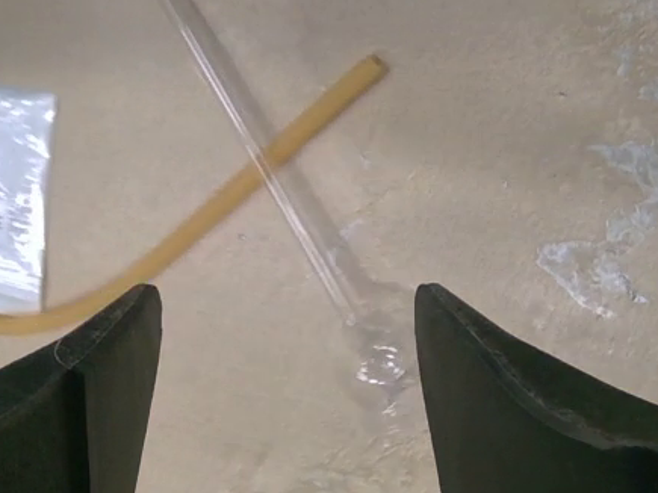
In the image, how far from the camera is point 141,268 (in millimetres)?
250

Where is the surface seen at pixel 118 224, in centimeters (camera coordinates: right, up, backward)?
(-8.0, 0.8, -24.6)

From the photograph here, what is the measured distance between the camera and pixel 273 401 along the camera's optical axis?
258mm

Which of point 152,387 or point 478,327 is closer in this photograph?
point 478,327

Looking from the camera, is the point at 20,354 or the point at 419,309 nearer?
the point at 419,309

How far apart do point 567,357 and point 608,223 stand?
0.05 metres

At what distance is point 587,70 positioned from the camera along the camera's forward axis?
0.20m

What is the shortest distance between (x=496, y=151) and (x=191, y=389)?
149 mm

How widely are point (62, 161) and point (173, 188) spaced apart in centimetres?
4.5

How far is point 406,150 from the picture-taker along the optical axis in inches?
8.55

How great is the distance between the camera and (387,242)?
0.750 feet

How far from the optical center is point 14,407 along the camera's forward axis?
0.08 meters

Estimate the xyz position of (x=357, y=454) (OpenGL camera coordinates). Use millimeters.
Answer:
(11, -81, -258)

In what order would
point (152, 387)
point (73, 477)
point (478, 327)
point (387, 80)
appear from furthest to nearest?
point (387, 80) → point (152, 387) → point (478, 327) → point (73, 477)

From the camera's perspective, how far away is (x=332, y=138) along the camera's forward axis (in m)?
0.22

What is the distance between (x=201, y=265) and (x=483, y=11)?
0.13 m

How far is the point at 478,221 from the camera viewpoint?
0.22 metres

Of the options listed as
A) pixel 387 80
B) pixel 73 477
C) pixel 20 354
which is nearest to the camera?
pixel 73 477

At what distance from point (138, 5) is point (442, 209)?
4.88 inches

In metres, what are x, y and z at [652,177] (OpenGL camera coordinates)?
(0.099, 0.021, -0.206)

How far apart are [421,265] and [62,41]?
5.88 inches

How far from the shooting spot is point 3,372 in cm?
9.0

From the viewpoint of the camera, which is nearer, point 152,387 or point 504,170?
point 152,387
